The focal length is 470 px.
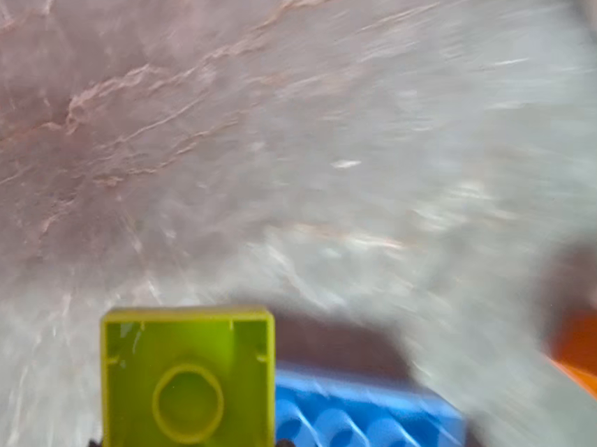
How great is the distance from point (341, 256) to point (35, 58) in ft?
0.429

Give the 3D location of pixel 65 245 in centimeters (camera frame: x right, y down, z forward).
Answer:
(-8.4, 0.8, 15.7)

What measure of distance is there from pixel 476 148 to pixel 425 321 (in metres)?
0.060

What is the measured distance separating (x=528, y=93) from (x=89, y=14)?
0.160 m

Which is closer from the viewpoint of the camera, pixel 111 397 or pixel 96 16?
pixel 111 397

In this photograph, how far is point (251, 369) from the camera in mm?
86

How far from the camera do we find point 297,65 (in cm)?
17.3

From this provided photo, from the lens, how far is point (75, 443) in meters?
0.158

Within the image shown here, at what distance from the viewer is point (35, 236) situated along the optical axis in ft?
0.510

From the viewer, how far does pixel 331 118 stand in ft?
0.574

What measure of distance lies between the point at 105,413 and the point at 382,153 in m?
0.129

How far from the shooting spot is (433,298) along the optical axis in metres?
0.181

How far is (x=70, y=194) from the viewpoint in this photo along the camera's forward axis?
158 millimetres

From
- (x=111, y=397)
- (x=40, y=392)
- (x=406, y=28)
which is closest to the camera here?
(x=111, y=397)

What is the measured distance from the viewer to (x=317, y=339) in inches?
6.83

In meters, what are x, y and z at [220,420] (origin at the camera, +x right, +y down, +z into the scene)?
(-0.014, 0.033, 0.085)

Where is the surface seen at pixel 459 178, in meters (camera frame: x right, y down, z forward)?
(0.054, -0.015, 0.183)

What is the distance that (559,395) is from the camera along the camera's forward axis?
7.40 inches

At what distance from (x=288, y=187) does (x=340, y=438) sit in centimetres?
7.7

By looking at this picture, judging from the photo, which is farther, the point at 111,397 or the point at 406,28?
the point at 406,28

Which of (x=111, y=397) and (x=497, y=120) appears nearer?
(x=111, y=397)

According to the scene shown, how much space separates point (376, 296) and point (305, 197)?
4.0 cm

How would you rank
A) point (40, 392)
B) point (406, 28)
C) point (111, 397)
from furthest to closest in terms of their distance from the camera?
1. point (406, 28)
2. point (40, 392)
3. point (111, 397)
